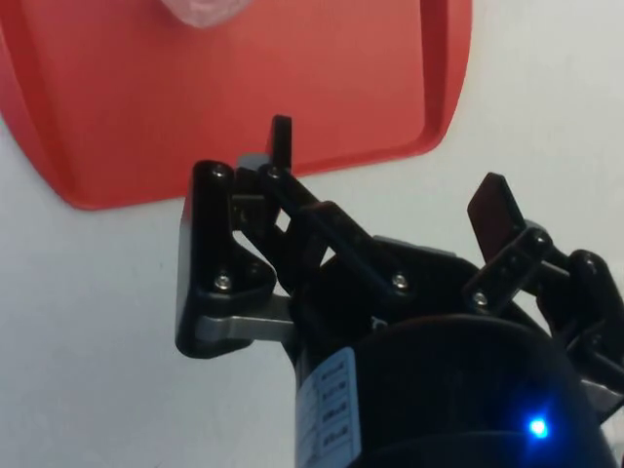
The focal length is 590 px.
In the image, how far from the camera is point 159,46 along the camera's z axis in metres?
0.496

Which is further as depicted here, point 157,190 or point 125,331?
point 125,331

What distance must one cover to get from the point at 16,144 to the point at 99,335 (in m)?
0.196

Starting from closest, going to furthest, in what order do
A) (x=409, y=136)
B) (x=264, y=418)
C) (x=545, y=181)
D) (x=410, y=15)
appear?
1. (x=410, y=15)
2. (x=409, y=136)
3. (x=545, y=181)
4. (x=264, y=418)

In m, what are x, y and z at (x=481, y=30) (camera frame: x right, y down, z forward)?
(0.151, -0.192, 0.537)

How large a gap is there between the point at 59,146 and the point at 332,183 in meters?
0.243

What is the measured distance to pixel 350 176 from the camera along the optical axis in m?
0.568

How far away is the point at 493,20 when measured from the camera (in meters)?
0.536

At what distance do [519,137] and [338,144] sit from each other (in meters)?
0.181

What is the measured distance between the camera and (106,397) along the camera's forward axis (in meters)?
0.612

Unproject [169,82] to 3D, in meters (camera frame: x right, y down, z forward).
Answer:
(-0.122, -0.138, 0.508)

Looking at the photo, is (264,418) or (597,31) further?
(264,418)

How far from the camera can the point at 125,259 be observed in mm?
560

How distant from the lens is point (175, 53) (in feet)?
1.640

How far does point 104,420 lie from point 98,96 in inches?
13.09

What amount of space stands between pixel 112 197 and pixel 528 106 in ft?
1.309

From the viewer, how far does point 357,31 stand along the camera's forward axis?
517 mm

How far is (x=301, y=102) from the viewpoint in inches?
20.96

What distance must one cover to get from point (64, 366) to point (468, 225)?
0.428 metres

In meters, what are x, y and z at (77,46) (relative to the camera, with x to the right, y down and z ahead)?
(-0.191, -0.161, 0.485)

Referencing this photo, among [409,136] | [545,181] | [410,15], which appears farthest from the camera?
[545,181]

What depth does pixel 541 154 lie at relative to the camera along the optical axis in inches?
23.40
